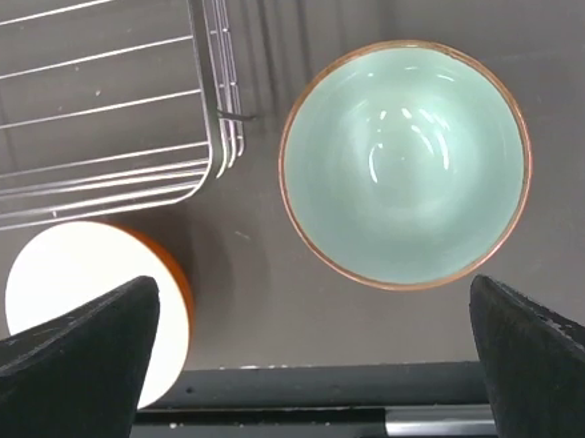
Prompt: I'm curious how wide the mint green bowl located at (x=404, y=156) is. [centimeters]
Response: About 11.7 cm.

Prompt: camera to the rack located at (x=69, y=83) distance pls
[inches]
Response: About 13.2 in.

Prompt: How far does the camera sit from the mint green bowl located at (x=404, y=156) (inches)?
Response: About 11.9 in.

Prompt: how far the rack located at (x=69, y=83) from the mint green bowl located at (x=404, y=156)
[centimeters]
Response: About 22.0 cm.

